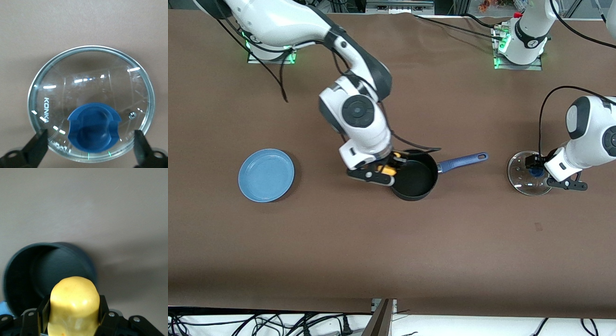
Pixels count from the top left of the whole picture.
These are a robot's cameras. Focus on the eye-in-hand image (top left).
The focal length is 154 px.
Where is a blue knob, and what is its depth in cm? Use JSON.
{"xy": [94, 127], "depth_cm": 18.9}
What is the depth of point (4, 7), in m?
0.178
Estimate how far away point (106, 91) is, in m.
0.215
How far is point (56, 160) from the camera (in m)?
0.243
